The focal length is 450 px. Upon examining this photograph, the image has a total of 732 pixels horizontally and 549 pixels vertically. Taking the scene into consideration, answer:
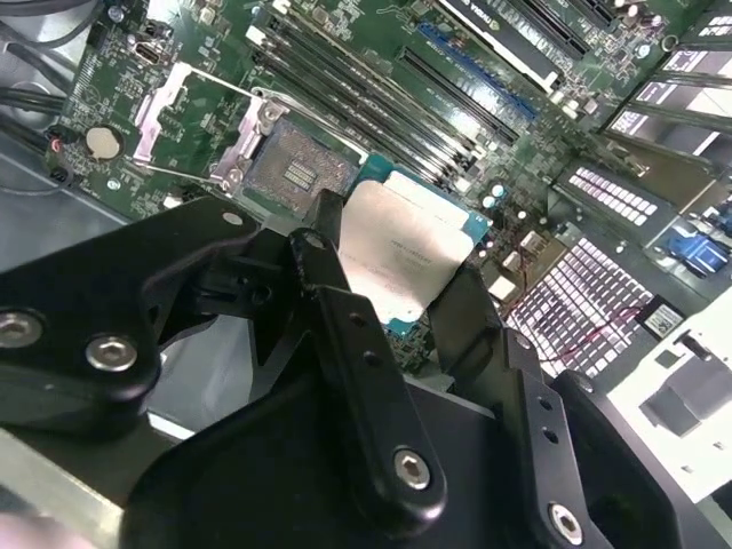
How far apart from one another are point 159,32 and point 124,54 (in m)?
0.027

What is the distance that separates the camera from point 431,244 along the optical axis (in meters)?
0.144

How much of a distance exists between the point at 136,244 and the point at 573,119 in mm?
213

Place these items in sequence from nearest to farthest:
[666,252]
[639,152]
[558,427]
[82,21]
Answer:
[558,427]
[666,252]
[639,152]
[82,21]

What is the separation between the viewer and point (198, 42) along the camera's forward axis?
10.40 inches

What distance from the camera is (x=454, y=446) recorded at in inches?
3.13

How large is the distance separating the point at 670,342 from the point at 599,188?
111 millimetres

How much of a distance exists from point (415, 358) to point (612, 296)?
0.558ft

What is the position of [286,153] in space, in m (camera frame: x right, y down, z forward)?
(-0.050, -0.076, 0.291)

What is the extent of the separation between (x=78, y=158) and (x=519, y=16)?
0.288 m

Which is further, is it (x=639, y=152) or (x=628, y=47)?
(x=628, y=47)

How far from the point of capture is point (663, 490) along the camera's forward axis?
8.6 cm

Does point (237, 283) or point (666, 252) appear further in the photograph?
point (666, 252)

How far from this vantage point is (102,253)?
7.6 centimetres

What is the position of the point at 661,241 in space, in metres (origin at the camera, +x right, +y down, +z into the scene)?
(0.136, -0.014, 0.206)

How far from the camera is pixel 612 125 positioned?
0.938ft

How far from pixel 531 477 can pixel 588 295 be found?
20.8 centimetres

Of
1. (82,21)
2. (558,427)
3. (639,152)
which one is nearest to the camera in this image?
(558,427)

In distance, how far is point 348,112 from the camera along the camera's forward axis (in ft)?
0.924

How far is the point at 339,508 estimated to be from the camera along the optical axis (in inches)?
2.37

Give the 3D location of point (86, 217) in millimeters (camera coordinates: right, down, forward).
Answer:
(-177, -35, 286)

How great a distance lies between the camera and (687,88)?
284mm
